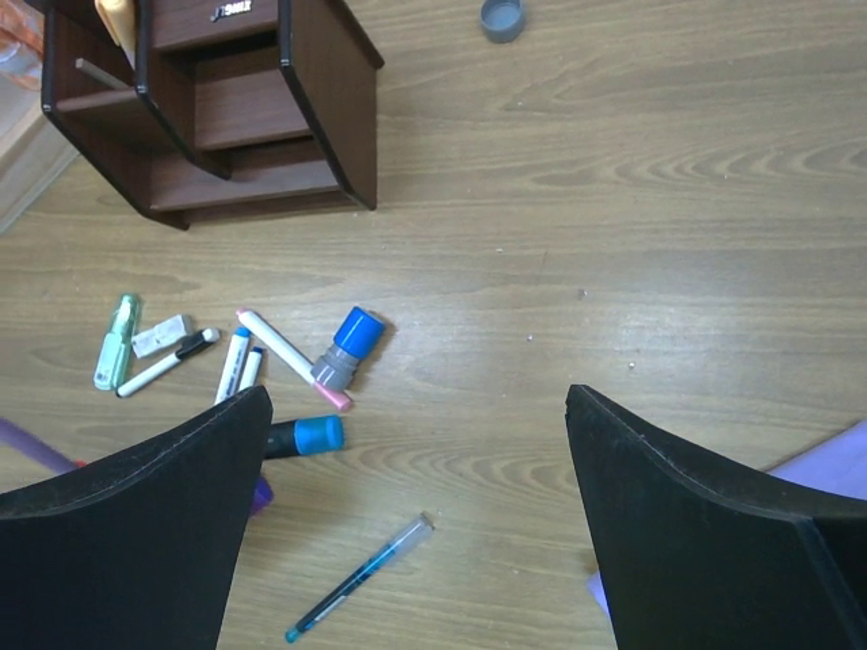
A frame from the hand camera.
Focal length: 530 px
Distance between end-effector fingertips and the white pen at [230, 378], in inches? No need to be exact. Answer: 13 inches
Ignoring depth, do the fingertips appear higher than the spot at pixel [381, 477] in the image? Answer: Yes
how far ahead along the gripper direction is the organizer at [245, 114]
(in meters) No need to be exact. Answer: 0.26 meters
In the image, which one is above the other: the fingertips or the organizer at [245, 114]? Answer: The organizer at [245, 114]
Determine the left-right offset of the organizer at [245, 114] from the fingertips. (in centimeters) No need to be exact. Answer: 12 centimeters to the left
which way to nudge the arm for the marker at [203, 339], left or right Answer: Left
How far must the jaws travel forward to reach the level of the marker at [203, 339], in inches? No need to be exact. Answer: 8 inches
